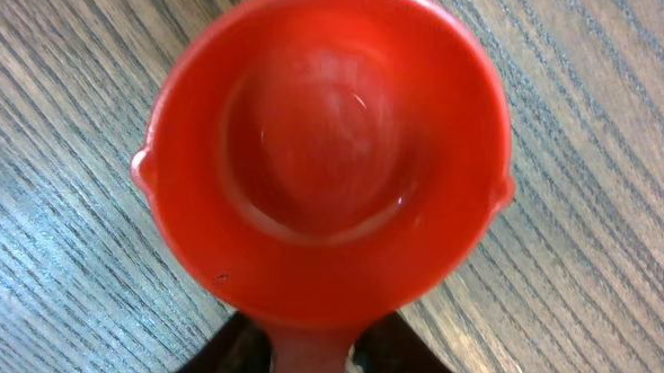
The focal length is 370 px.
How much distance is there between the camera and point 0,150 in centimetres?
8.5

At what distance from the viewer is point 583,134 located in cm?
10.6

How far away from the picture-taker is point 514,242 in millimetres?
111

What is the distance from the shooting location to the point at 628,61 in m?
0.102

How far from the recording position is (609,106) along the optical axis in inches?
4.11

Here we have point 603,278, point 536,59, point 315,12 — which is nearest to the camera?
point 315,12

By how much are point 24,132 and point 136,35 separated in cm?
3.6

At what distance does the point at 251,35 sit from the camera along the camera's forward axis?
78mm

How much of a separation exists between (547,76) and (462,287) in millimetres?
65

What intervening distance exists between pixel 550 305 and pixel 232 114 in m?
0.113

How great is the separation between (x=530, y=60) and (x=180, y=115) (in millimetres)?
90

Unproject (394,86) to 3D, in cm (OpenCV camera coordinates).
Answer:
(1.5, -2.4, 8.7)

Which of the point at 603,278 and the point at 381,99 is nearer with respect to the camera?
the point at 381,99

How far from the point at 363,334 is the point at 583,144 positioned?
83 mm

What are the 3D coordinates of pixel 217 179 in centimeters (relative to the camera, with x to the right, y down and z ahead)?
(-2.7, -0.2, 8.5)

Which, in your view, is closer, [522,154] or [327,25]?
[327,25]

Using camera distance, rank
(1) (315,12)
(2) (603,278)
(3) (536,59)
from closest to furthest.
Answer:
1. (1) (315,12)
2. (3) (536,59)
3. (2) (603,278)

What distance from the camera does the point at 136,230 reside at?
3.70 inches

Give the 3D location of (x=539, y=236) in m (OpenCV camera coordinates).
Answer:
(0.062, 0.015, 0.111)

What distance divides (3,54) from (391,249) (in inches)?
3.94

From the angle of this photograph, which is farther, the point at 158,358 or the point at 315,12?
the point at 158,358

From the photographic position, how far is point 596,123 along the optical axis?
0.105 meters

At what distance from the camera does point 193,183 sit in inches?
3.16
